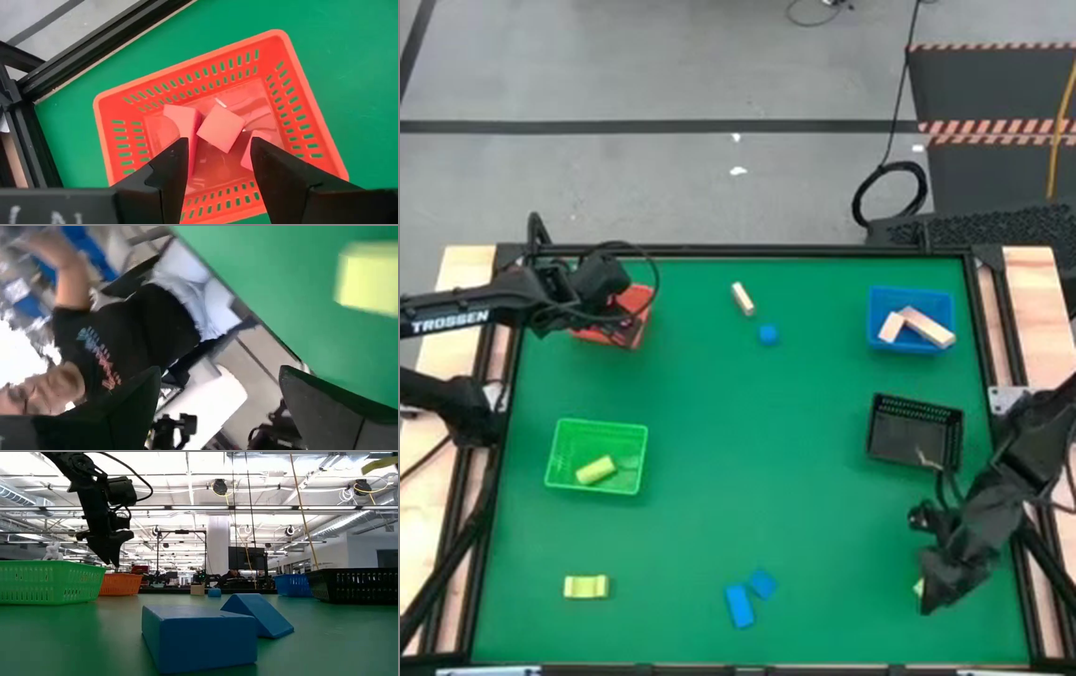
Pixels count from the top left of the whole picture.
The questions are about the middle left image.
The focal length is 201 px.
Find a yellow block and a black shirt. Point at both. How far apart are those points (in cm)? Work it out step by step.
Yellow block: at (367, 279), depth: about 10.1 cm
Black shirt: at (124, 338), depth: about 63.3 cm
Gap in the image plane: about 32.4 cm
Depth gap = 63.3 - 10.1 = 53.2 cm
Total distance = sqrt(gap in the image plane^2 + depth gap^2) = sqrt(32.4^2 + 53.2^2) = 62.3 cm
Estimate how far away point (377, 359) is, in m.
0.143
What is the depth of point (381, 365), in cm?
14.3
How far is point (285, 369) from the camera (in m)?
0.100
